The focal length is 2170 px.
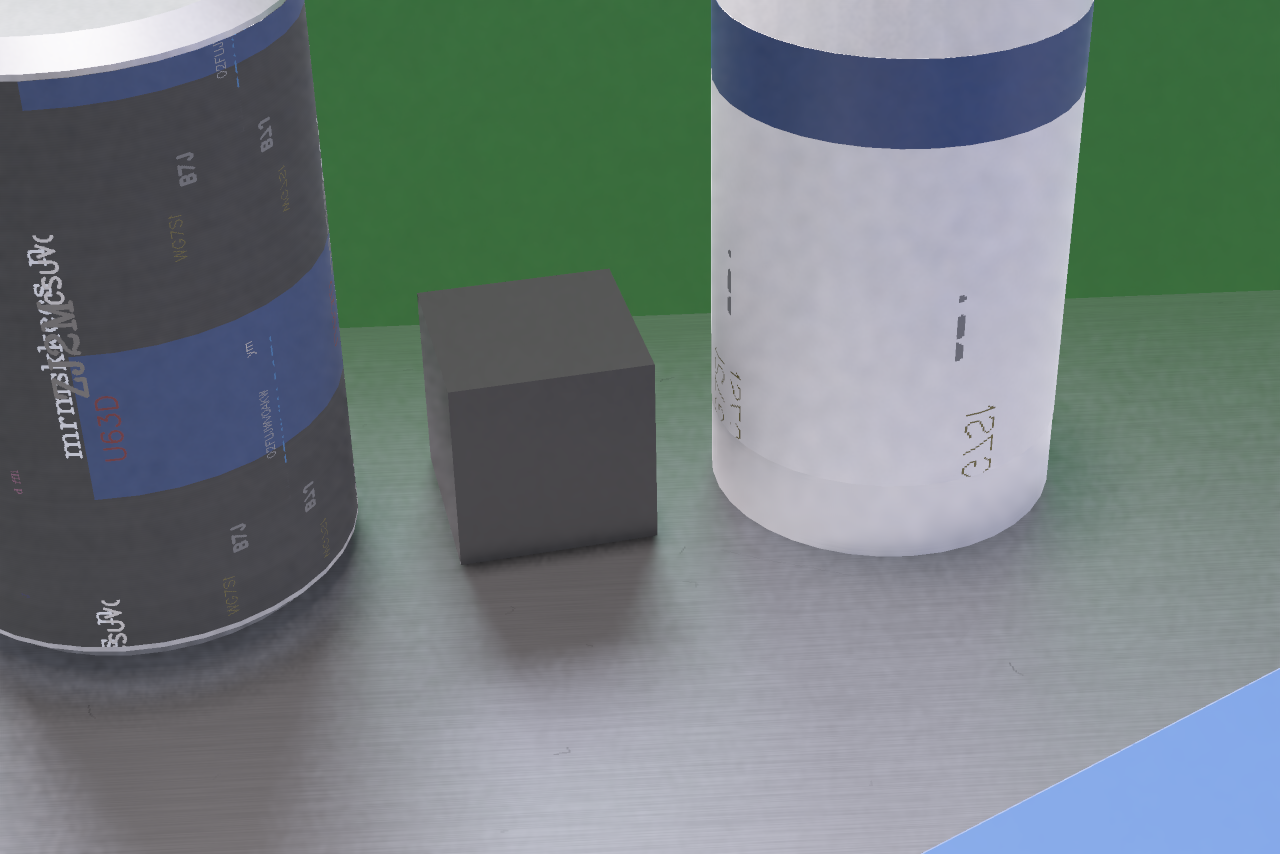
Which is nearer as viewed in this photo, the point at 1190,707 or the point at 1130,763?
the point at 1130,763

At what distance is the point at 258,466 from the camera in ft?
1.15

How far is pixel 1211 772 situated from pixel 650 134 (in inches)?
19.15

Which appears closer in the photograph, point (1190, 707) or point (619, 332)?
point (1190, 707)

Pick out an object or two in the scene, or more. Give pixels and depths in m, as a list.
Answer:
- block (539,415): 0.370 m

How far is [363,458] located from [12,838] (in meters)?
0.11

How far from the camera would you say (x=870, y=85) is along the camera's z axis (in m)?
0.34

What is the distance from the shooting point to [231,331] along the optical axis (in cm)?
33.6

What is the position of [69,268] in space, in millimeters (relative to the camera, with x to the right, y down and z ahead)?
(-84, -23, 319)

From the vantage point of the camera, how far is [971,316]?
358 millimetres

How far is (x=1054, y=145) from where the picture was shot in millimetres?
351

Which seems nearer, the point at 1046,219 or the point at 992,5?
the point at 992,5

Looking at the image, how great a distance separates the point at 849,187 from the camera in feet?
1.13

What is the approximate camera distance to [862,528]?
0.38 m

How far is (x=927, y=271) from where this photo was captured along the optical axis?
0.35 meters

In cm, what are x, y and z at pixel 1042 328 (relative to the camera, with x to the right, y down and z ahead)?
(6.9, -1.7, 37.1)

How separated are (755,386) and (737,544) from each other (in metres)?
0.03

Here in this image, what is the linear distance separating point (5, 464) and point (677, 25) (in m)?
0.42
